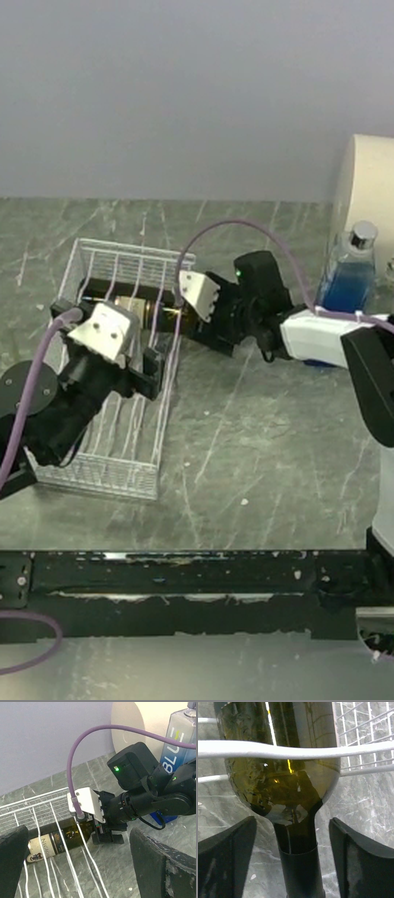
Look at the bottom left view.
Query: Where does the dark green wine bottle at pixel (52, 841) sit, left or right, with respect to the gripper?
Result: left
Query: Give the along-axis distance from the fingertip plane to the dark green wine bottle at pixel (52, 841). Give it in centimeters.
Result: 12.4
